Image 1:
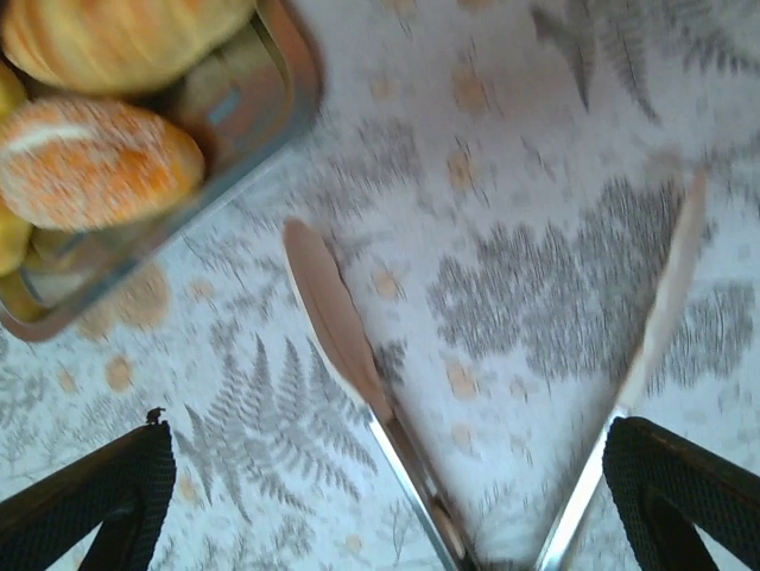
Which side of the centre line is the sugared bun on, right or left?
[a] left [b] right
a
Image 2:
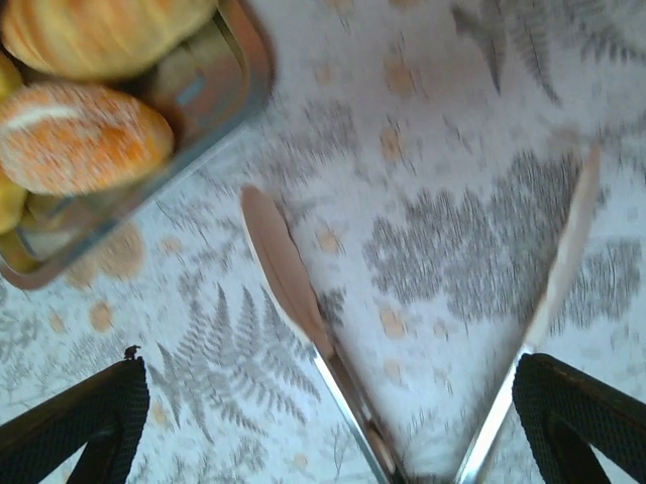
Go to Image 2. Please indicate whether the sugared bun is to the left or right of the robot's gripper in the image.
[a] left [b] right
a
